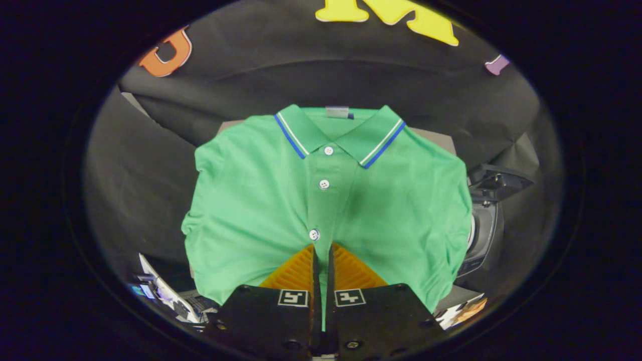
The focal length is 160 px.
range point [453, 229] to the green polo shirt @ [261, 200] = 22 cm
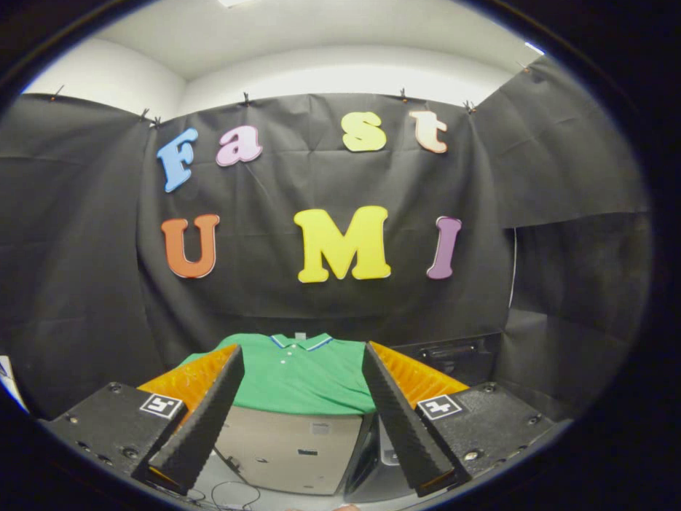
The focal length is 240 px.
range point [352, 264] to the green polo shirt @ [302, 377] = 58 cm
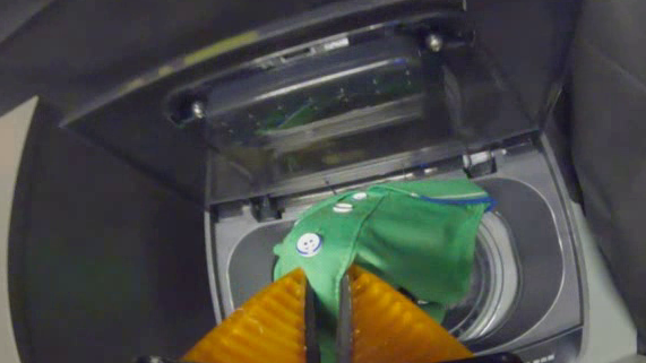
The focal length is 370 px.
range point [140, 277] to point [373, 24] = 34 cm
